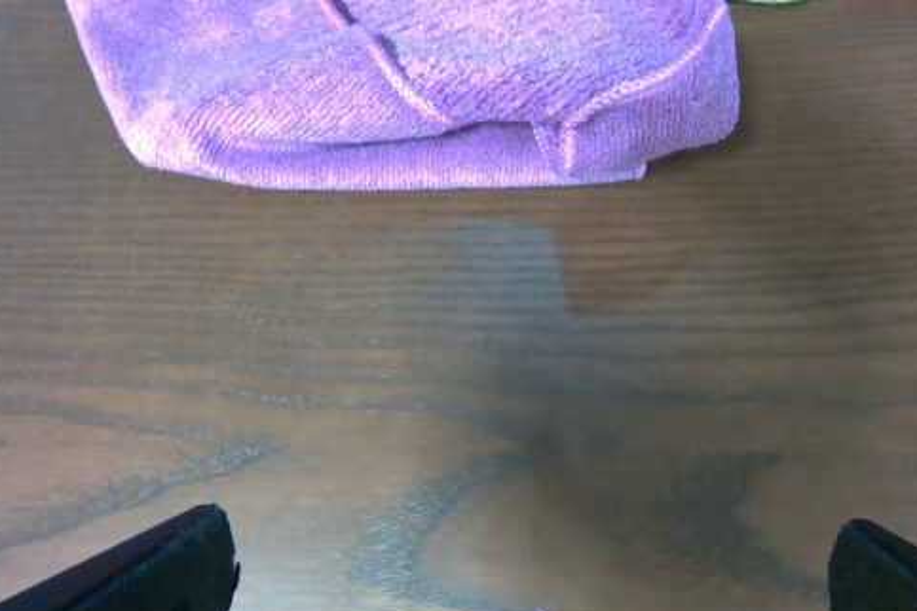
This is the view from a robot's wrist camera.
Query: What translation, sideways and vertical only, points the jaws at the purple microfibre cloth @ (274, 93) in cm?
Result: Left by 8.0 centimetres and up by 6.1 centimetres
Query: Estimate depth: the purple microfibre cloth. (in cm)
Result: 19.2 centimetres
